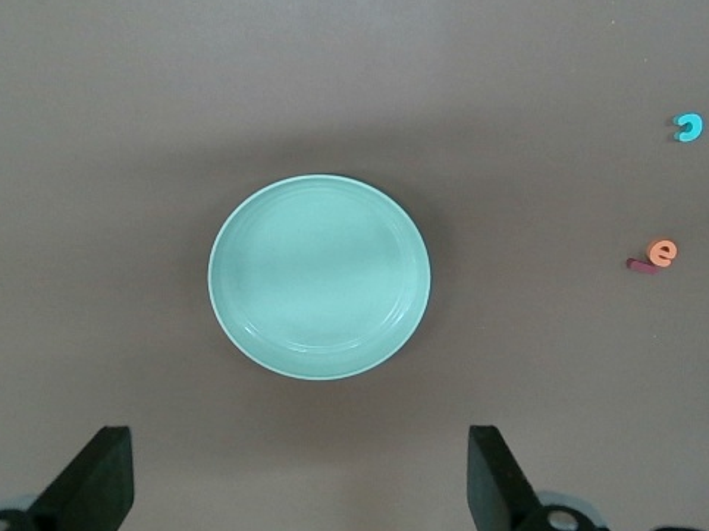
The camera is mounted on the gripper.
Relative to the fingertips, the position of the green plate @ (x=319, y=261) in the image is higher.
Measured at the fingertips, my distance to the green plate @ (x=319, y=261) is 35.8 cm.
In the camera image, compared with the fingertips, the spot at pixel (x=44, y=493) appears lower.
